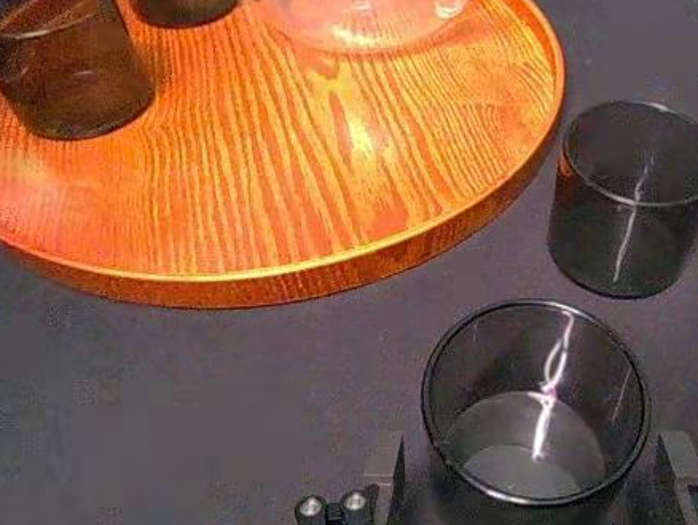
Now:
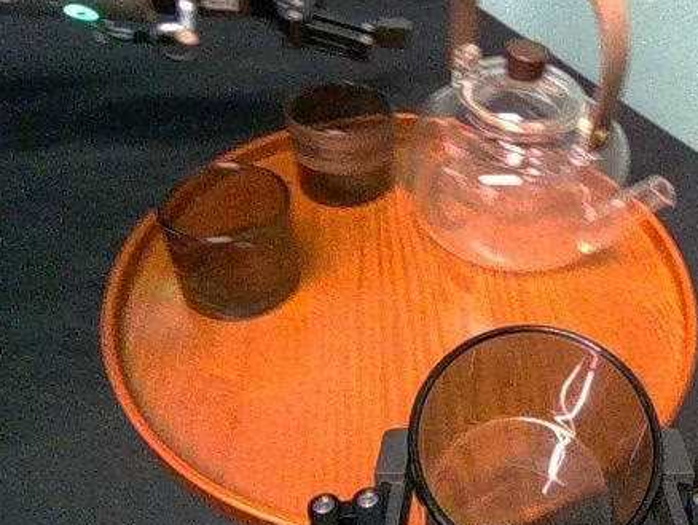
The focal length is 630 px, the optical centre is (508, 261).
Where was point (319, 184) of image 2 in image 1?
[153, 5]
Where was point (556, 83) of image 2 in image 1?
out of view
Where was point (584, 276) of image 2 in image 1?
[449, 46]
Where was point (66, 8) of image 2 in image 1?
out of view
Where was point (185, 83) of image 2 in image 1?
out of view
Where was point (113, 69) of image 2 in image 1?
out of view
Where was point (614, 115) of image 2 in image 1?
out of view
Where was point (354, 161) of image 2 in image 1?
out of view
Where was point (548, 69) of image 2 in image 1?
out of view
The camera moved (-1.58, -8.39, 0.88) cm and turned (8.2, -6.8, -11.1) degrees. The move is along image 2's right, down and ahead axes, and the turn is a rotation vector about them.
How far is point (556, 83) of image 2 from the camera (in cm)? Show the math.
Match in image 1: out of view, so can't triangulate
Estimated depth ≈ 37.1 cm
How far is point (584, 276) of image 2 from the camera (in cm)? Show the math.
Match in image 1: (449, 46)
Lens distortion: small
Without the rotation = (449, 46) rotated by (-8.2, 6.8, 11.1) degrees = (557, 142)
Shift in y = 142 − 276 = -134 px
Pixels from centre = 142 − 261 = -119 px
Depth = (focal length × move down − pixels from centre × move ahead) ÷ shift = (630 × (-8.39) − (-119) × 0.88) ÷ (-134) = (-5285.7 − (-104.72)) ÷ (-134) = -5180.98 ÷ (-134) = 38.7 cm
